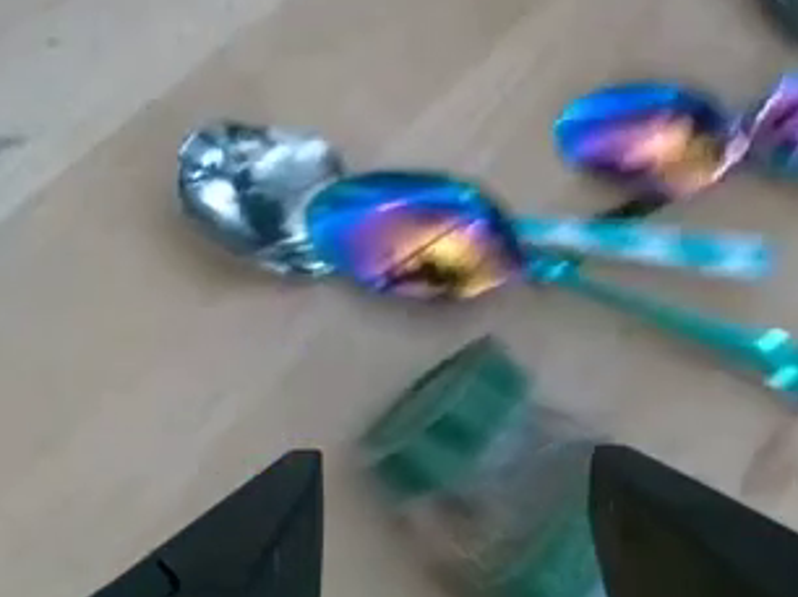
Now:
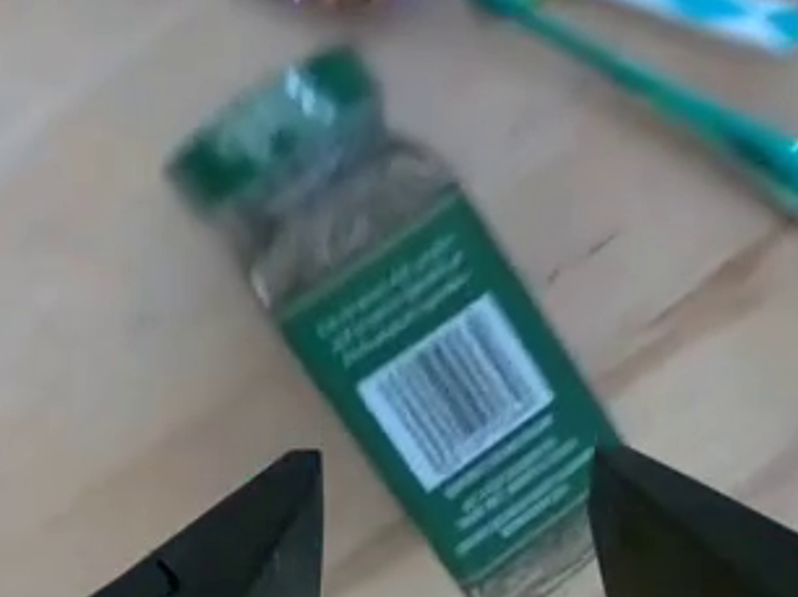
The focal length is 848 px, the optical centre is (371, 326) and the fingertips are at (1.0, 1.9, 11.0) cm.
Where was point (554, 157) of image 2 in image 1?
[618, 392]
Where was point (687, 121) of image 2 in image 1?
[711, 344]
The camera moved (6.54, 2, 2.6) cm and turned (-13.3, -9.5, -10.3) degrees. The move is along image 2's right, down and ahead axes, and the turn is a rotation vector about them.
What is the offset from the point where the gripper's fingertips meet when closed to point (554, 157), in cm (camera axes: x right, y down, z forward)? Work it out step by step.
Match in image 1: (618, 392)
Lens distortion: small
Without the rotation = (618, 392) rotated by (13.3, 9.5, 10.3) degrees = (782, 252)
Shift in x = 782 - 554 = 228 px
Pixels from centre = 782 - 371 = 411 px
Depth = (focal length * move right - pixels from centre * move ahead) / shift = (848 * 6.54 - 411 * 2.6) / 228 = (5545.92 - 1068.6) / 228 = 4477.32 / 228 = 19.6 cm
Right of the camera = (x - centre x) * depth / focal length = (554 - 371) * 19.6 / 848 = 4.2 cm
Down from the camera = (y - centre y) * depth / focal length = (157 - 326) * 19.6 / 848 = -3.9 cm
From the fingertips = (right, down, depth) - fingertips = (4.2, -3.9, 19.6) - (1.0, 1.9, 11.0) = (3.2, -5.8, 8.6) cm
Between the fingers? no
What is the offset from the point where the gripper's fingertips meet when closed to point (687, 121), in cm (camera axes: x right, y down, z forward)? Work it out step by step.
Match in image 1: (711, 344)
Lens distortion: small
Without the rotation = (711, 344) rotated by (13.3, 9.5, 10.3) degrees = (903, 219)
Shift in x = 903 - 687 = 216 px
Pixels from centre = 903 - 371 = 532 px
Depth = (focal length * move right - pixels from centre * move ahead) / shift = (848 * 6.54 - 532 * 2.6) / 216 = (5545.92 - 1383.2) / 216 = 4162.72 / 216 = 19.3 cm
Right of the camera = (x - centre x) * depth / focal length = (687 - 371) * 19.3 / 848 = 7.2 cm
Down from the camera = (y - centre y) * depth / focal length = (121 - 326) * 19.3 / 848 = -4.7 cm
From the fingertips = (right, down, depth) - fingertips = (7.2, -4.7, 19.3) - (1.0, 1.9, 11.0) = (6.2, -6.6, 8.3) cm
Between the fingers? no
